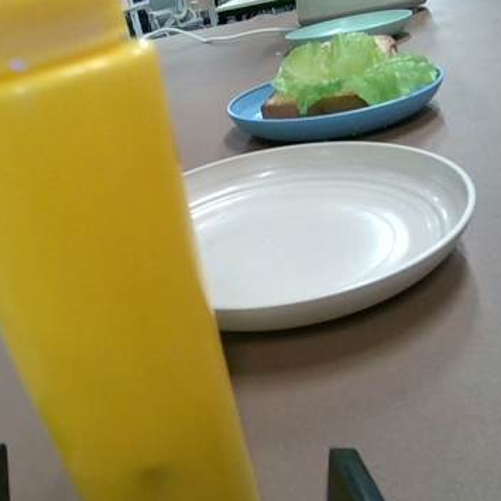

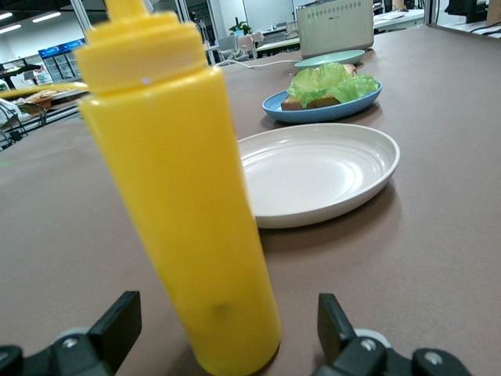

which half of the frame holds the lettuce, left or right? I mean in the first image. Right.
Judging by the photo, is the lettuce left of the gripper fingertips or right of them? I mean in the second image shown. Right.
